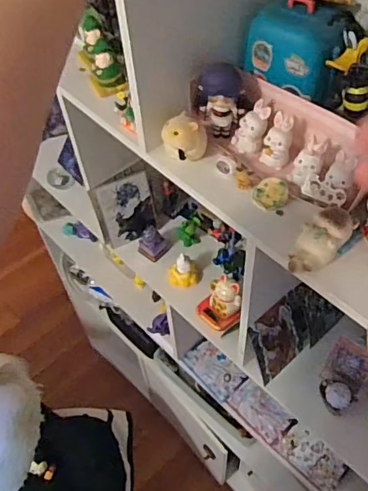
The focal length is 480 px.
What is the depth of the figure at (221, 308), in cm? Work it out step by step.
Edge pixels: (238, 282), (209, 326)
Physical span ≈ 8.0 cm
Span in the image = √((238 − 209)² + (326 − 282)²) = 53 px
Distance from the camera = focal length × physical span / span in the image = 480 × 8.0 / 53 = 72.5 cm
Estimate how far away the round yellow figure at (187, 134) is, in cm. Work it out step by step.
Edge pixels: (184, 112), (184, 160)
Physical span ≈ 5.0 cm
Span in the image = 160 − 112 = 48 px
Distance from the camera = focal length × physical span / span in the image = 480 × 5.0 / 48 = 50.0 cm
